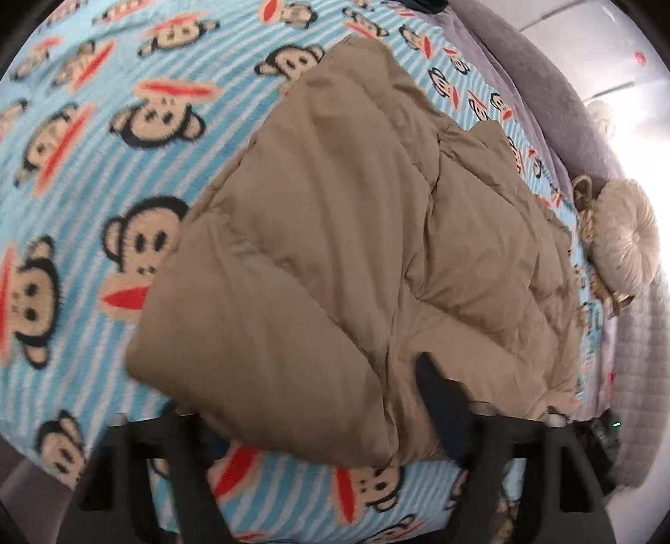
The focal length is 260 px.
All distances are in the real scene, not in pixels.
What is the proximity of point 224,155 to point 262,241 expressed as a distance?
0.330 feet

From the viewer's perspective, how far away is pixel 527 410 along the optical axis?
0.169 meters

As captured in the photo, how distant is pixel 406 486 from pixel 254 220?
10.91 inches

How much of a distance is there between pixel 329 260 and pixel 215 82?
7.27 inches

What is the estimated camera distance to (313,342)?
0.100 meters

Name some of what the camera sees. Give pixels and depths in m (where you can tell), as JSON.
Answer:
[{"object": "round cushion", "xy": [625, 242]}, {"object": "monkey blanket", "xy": [119, 135]}, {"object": "tan quilted jacket", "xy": [376, 251], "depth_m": 0.131}]

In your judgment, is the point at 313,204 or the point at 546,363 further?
the point at 546,363

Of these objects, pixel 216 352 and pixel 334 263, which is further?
pixel 334 263

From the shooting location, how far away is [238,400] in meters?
0.082

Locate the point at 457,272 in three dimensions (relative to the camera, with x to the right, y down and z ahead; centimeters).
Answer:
(8.6, 0.0, 17.3)

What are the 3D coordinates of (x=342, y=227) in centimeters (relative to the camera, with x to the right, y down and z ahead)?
(0.4, -2.1, 12.3)

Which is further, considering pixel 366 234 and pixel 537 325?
pixel 537 325

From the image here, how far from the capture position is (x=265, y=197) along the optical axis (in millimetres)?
109

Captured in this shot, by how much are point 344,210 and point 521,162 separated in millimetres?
559

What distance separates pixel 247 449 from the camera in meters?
0.146

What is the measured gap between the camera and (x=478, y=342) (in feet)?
0.563

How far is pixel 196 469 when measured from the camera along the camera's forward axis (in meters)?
0.047

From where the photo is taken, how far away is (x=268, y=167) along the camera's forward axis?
0.370ft
